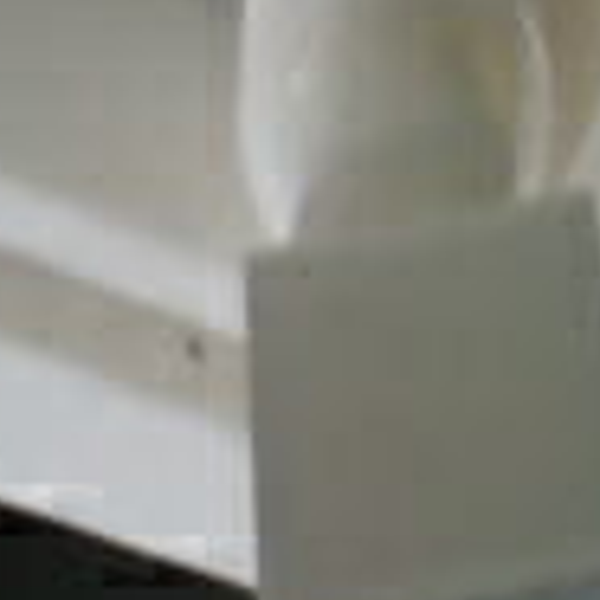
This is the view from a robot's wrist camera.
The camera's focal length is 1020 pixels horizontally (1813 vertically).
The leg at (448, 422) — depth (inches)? 3.4 inches.
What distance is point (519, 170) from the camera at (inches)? 4.2 inches.
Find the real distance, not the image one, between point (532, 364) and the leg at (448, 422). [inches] 0.3 inches.
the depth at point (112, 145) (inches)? 4.8 inches.
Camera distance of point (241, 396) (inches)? 5.4 inches.
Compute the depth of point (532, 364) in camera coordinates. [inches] 3.4 inches.
